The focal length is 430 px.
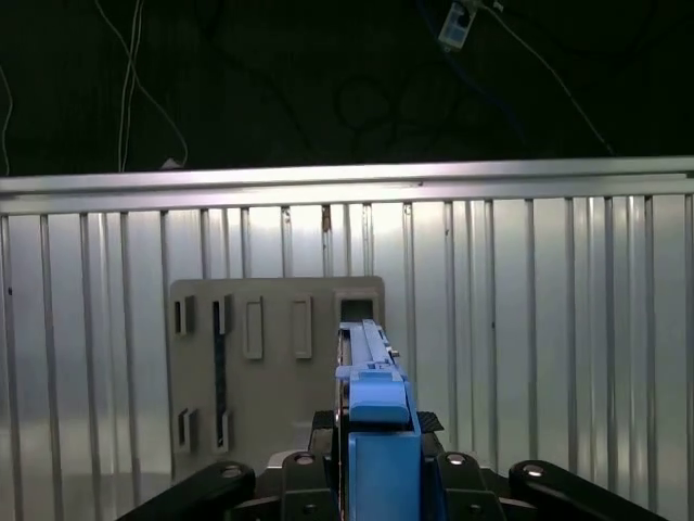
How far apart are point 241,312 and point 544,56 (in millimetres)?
1277

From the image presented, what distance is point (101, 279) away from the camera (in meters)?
0.425

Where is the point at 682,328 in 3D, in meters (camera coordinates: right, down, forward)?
(0.339, 0.063, 0.427)

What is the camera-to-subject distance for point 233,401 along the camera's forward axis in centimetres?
41.9

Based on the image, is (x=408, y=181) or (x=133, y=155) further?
(x=133, y=155)

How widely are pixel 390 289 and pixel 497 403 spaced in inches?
6.17

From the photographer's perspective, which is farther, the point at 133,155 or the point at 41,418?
the point at 133,155

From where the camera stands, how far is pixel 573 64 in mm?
1262

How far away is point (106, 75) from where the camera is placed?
126.5 cm

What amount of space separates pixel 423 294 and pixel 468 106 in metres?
1.016

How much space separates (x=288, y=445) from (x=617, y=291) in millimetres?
361

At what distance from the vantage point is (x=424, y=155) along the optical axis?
127.4 centimetres

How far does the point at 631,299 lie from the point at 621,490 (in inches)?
7.63

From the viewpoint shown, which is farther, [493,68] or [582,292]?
[493,68]

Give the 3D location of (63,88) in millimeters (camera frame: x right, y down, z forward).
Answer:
(-837, -527, 1267)

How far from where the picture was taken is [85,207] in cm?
42.3

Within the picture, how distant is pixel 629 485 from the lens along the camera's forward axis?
43.0 cm

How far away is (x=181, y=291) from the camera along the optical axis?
16.41 inches

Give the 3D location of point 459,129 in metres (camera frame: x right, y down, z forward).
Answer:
(0.340, -0.401, 1.269)

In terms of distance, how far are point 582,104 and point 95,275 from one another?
4.478ft

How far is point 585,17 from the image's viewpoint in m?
1.257
